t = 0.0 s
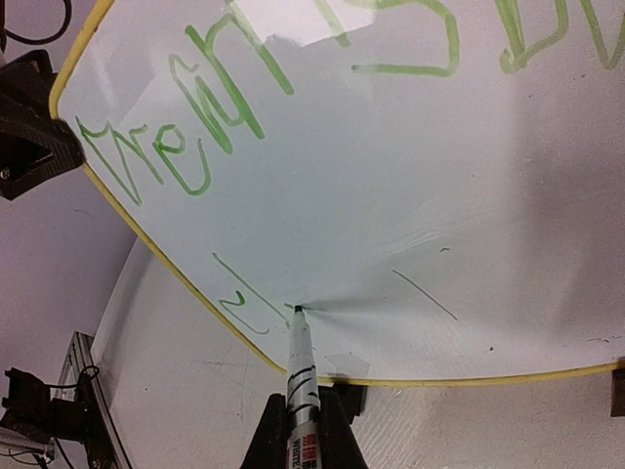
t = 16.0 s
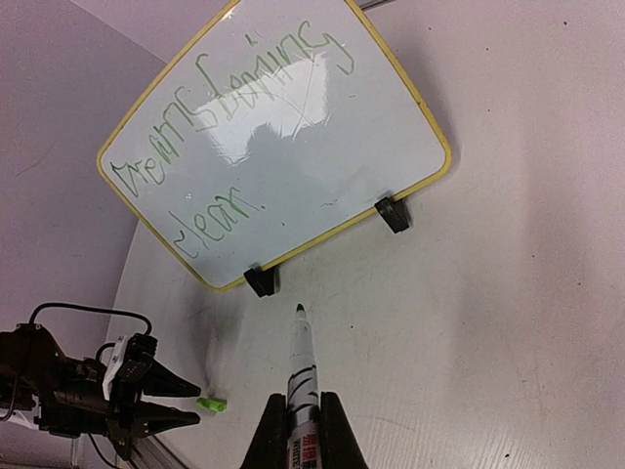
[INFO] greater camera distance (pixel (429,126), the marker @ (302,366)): pixel (429,126)
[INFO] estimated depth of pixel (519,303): 8 in
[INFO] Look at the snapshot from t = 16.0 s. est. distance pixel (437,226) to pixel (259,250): 7 in
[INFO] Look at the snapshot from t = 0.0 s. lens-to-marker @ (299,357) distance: 4 in
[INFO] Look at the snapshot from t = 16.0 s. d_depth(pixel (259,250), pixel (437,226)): 3 in
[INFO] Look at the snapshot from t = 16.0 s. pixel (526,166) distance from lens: 9 in
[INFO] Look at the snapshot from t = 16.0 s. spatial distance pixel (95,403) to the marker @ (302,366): 12 in
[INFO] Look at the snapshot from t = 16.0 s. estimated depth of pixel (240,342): 15 in
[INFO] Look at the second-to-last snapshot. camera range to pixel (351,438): 3 in
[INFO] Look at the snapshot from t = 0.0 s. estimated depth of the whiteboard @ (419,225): 4 in
